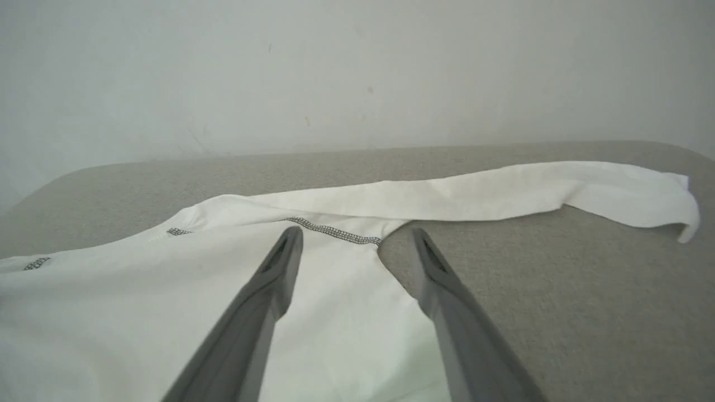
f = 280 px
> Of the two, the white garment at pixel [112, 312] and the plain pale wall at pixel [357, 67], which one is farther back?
The plain pale wall
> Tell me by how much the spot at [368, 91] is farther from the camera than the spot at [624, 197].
217 mm
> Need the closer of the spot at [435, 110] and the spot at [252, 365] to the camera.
The spot at [252, 365]
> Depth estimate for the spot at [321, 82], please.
465 mm
